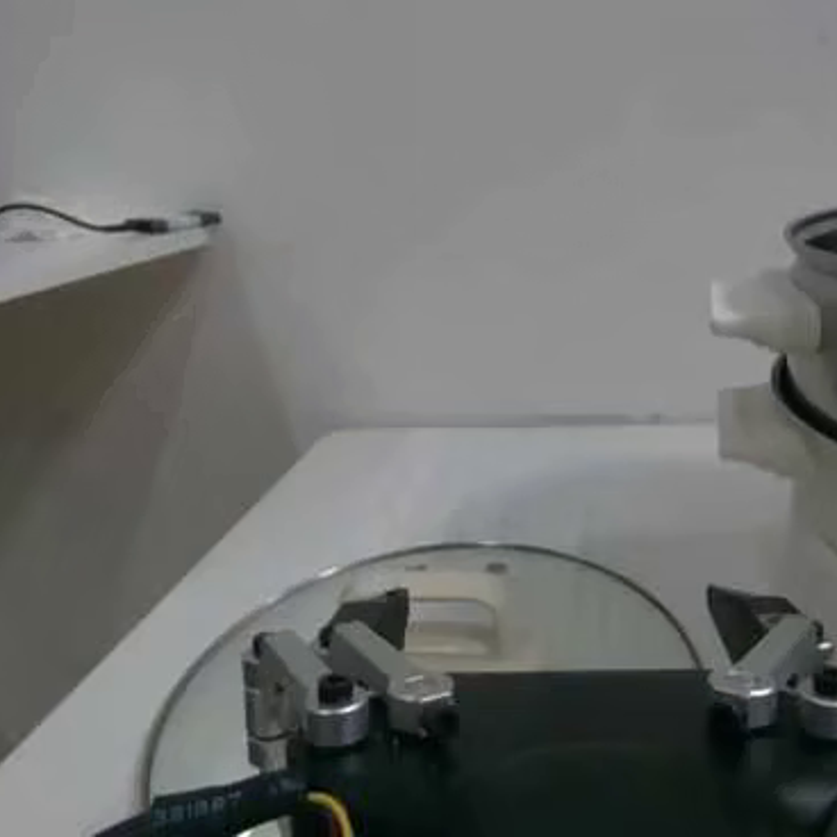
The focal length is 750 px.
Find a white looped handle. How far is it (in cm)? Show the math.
Location: (765, 312)
Opposite edges: (713, 311), (817, 311)
Span in the image = 817 - 713 = 104 px
Actual span ≈ 4.3 cm
Depth = focal length · actual span / span in the image = 750 · 4.3 / 104 = 31.0 cm
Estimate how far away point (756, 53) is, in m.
0.591
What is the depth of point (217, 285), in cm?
72.6
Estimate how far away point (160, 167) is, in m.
0.693
